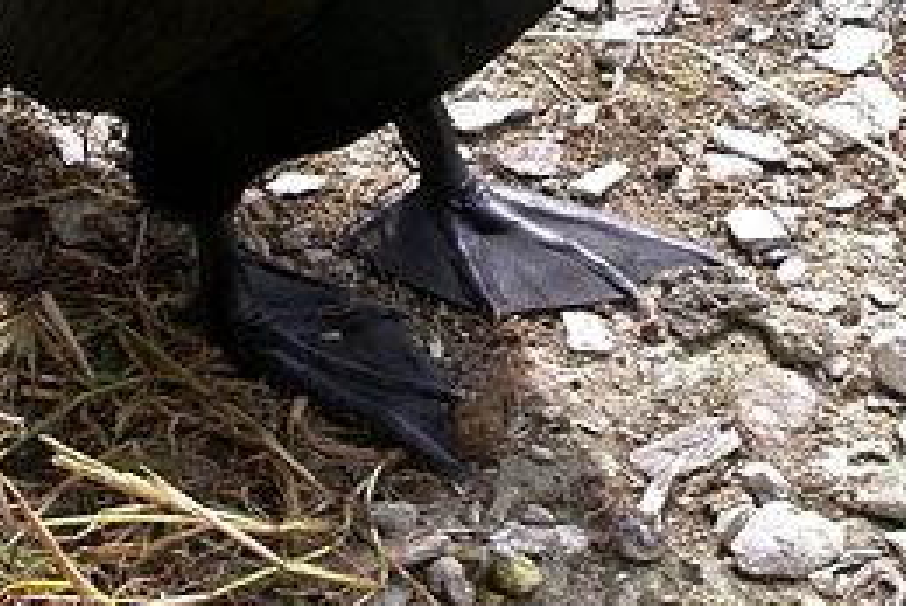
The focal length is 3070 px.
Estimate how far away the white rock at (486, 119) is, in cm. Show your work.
Edges: (450, 118), (533, 111)
True span ≈ 10.4 cm
Span in the image = √((533 - 450)² + (118 - 111)²) = 83 px
Distance = focal length · true span / span in the image = 3070 · 10.4 / 83 = 384.7 cm
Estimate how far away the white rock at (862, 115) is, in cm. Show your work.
Edges: (844, 88), (889, 142)
True span ≈ 8.7 cm
Span in the image = √((889 - 844)² + (142 - 88)²) = 70 px
Distance = focal length · true span / span in the image = 3070 · 8.7 / 70 = 381.6 cm
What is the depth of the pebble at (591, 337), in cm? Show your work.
Edges: (563, 335), (614, 335)
True span ≈ 5.9 cm
Span in the image = 614 - 563 = 51 px
Distance = focal length · true span / span in the image = 3070 · 5.9 / 51 = 355.2 cm
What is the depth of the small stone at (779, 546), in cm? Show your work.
Edges: (727, 546), (844, 546)
True span ≈ 12.6 cm
Span in the image = 844 - 727 = 117 px
Distance = focal length · true span / span in the image = 3070 · 12.6 / 117 = 330.6 cm
